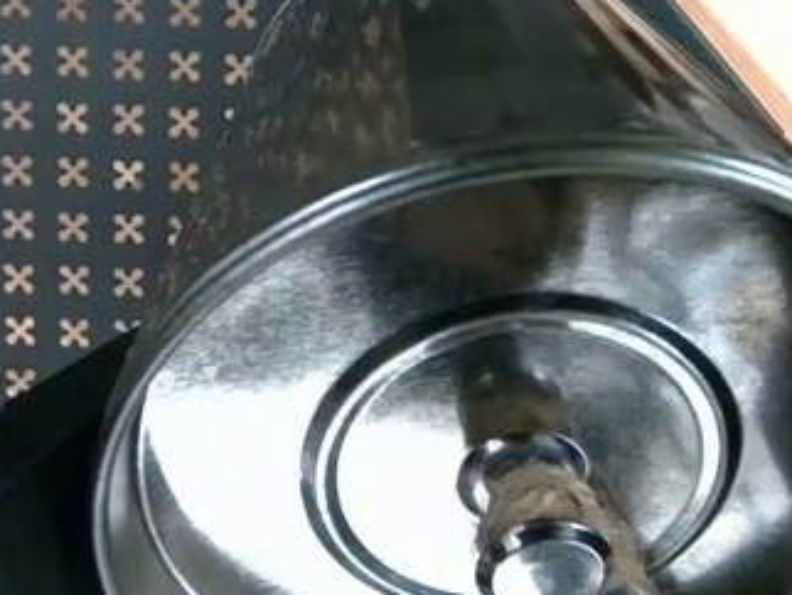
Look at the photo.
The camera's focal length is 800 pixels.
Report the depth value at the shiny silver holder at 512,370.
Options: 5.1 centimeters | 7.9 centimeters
7.9 centimeters
